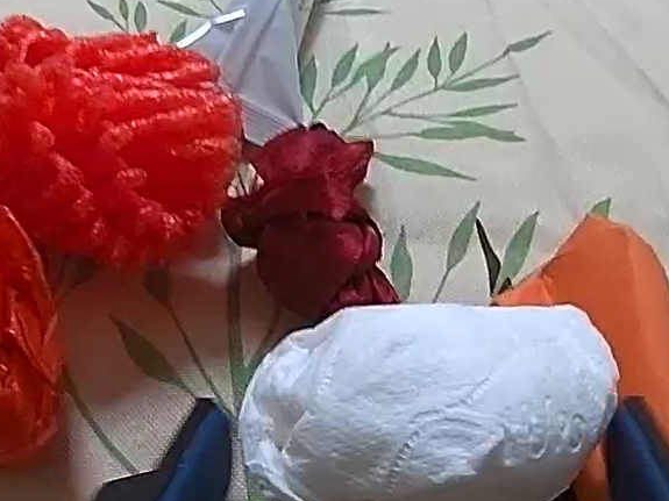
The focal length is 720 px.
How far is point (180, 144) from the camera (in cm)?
12.9
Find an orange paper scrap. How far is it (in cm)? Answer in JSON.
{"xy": [603, 272], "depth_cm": 14.1}
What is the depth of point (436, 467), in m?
0.092
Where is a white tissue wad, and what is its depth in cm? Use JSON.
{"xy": [415, 429], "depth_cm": 9.3}
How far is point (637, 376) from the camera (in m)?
0.126
